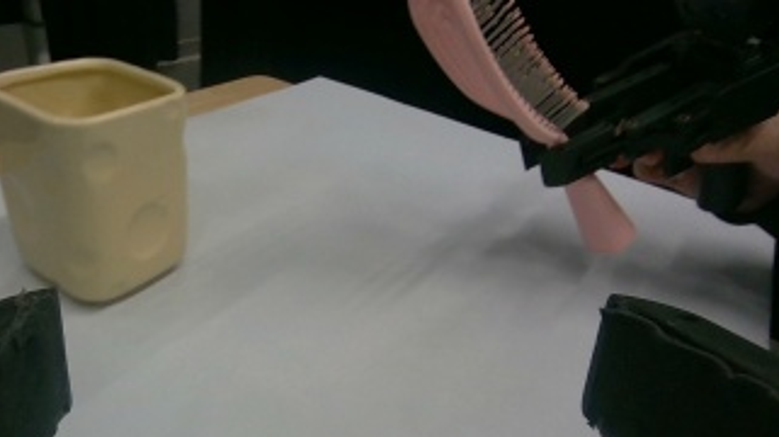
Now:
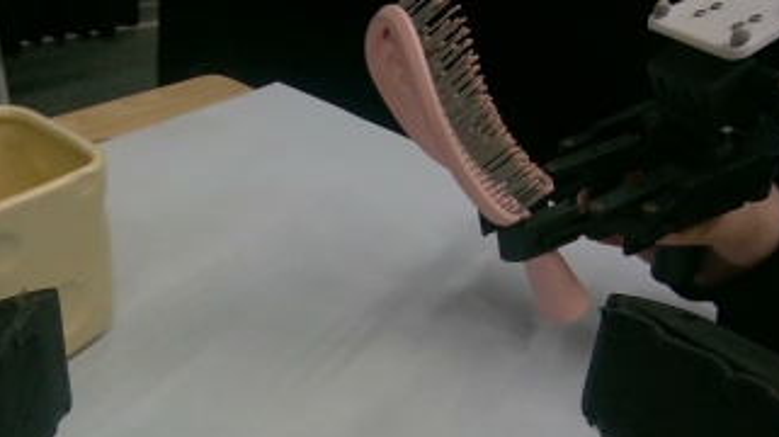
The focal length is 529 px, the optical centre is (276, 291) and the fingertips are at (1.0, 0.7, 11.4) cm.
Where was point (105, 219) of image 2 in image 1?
[184, 148]
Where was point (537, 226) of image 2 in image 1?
[575, 148]
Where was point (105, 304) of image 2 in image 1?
[181, 234]
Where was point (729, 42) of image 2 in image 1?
out of view
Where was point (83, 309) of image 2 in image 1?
[162, 235]
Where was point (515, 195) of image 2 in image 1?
[556, 122]
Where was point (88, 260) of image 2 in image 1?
[169, 184]
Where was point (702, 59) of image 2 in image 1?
out of view
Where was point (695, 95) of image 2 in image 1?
[719, 11]
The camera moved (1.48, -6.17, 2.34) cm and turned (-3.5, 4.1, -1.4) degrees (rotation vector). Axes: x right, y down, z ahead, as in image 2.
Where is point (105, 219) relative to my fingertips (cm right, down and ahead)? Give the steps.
Same point in image 1: (184, 148)
Lens distortion: small
Without the rotation = (184, 148) rotated by (3.5, -4.1, 1.4) degrees = (146, 107)
Shift in y = 107 - 219 = -112 px
Pixels from centre = 107 - 291 = -184 px
Depth = (focal length * move down - pixels from centre * move ahead) / shift = (529 * (-6.17) - (-184) * 2.34) / (-112) = (-3263.93 - (-430.56)) / (-112) = -2833.37 / (-112) = 25.3 cm
Right of the camera = (x - centre x) * depth / focal length = (105 - 276) * 25.3 / 529 = -8.2 cm
Down from the camera = (y - centre y) * depth / focal length = (219 - 291) * 25.3 / 529 = -3.4 cm
From the fingertips = (right, down, depth) - fingertips = (-8.2, -3.4, 25.3) - (1.0, 0.7, 11.4) = (-9.2, -4.1, 13.9) cm
Would the fingertips close on that exact spot? no
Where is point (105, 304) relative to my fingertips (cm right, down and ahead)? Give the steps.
Same point in image 1: (181, 234)
Lens distortion: small
Without the rotation = (181, 234) rotated by (3.5, -4.1, 1.4) degrees = (142, 197)
Shift in y = 197 - 304 = -107 px
Pixels from centre = 197 - 291 = -94 px
Depth = (focal length * move down - pixels from centre * move ahead) / shift = (529 * (-6.17) - (-94) * 2.34) / (-107) = (-3263.93 - (-219.96)) / (-107) = -3043.97 / (-107) = 28.4 cm
Right of the camera = (x - centre x) * depth / focal length = (105 - 276) * 28.4 / 529 = -9.2 cm
Down from the camera = (y - centre y) * depth / focal length = (304 - 291) * 28.4 / 529 = 0.7 cm
From the fingertips = (right, down, depth) - fingertips = (-9.2, 0.7, 28.4) - (1.0, 0.7, 11.4) = (-10.2, 0.0, 17.0) cm
Would the fingertips close on that exact spot? no
